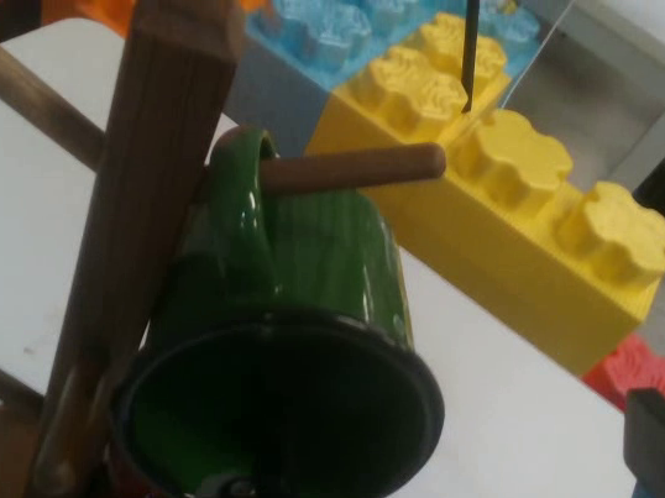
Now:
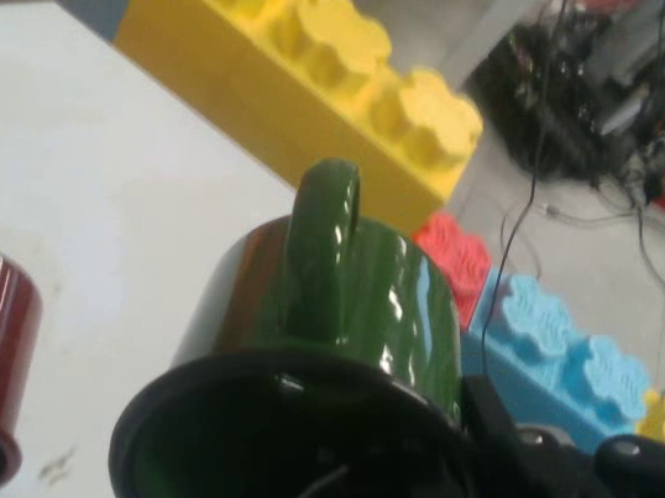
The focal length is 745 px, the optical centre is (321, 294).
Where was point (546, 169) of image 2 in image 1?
out of view
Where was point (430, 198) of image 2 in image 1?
[625, 320]
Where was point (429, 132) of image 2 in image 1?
[621, 248]
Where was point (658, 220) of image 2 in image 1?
out of view
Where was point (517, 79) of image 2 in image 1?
out of view
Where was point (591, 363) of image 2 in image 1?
out of view
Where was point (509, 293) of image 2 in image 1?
out of view
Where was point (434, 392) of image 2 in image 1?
moved
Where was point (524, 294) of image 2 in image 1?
out of view
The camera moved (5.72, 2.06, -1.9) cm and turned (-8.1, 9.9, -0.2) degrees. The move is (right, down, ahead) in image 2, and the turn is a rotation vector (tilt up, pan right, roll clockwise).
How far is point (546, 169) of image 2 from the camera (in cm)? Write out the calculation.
Same point in image 1: out of view, so can't triangulate
Depth ≈ 198.8 cm
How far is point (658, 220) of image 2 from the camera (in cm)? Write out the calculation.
Same point in image 1: out of view, so can't triangulate
Depth ≈ 225.6 cm
